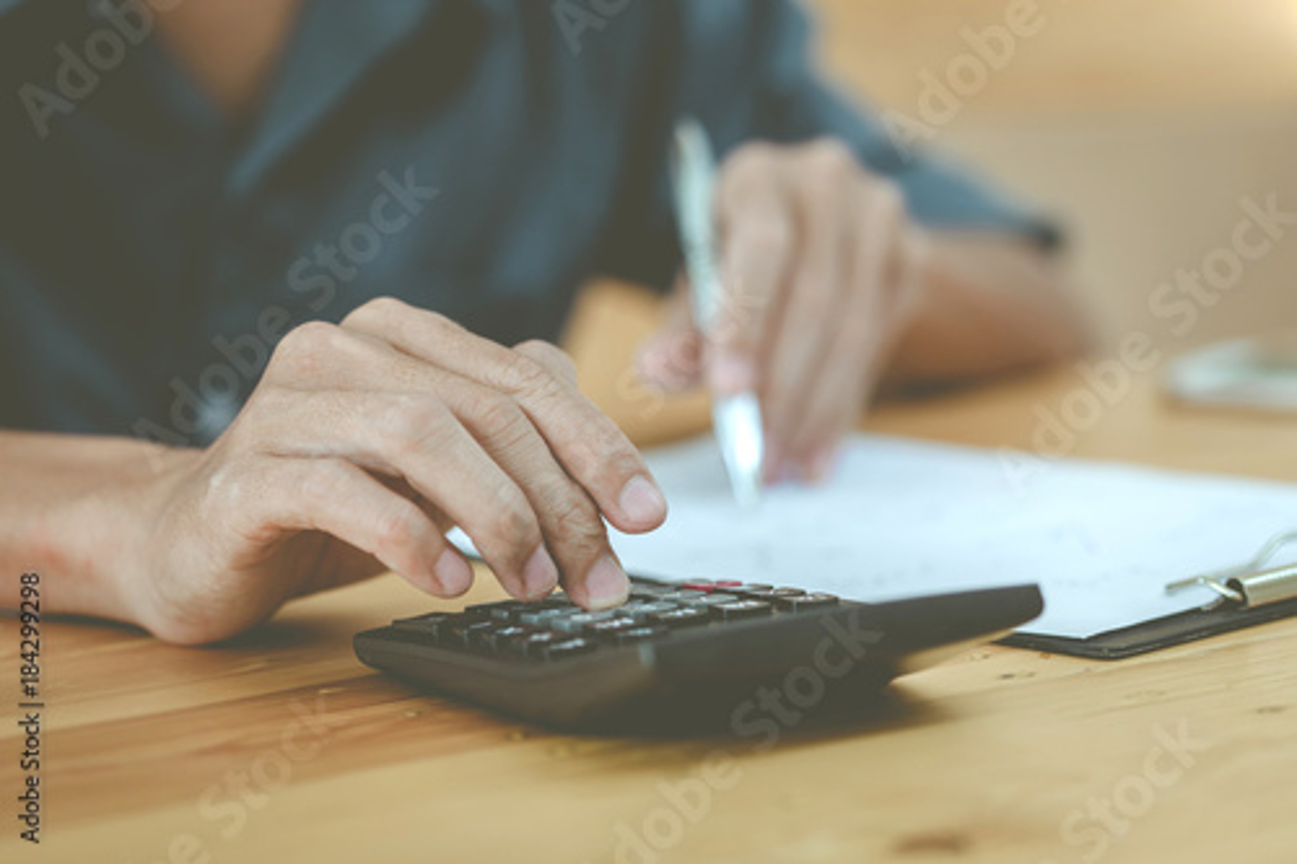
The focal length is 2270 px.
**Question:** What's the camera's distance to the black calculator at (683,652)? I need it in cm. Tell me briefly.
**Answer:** The black calculator at (683,652) sits 46.5 cm from the camera.

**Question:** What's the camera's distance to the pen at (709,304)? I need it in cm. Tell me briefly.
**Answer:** The pen at (709,304) sits 85.2 cm from the camera.

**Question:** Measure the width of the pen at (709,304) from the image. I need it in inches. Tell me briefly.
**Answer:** The pen at (709,304) is roughly 0.4 in across.

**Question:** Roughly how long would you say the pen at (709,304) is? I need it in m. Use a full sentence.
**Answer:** Measured end to end, the pen at (709,304) is approximately 0.149 m.

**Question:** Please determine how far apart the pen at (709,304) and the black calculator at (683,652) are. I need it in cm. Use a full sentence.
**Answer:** A straight line from the pen at (709,304) to the black calculator at (683,652) would be 39.8 cm long.

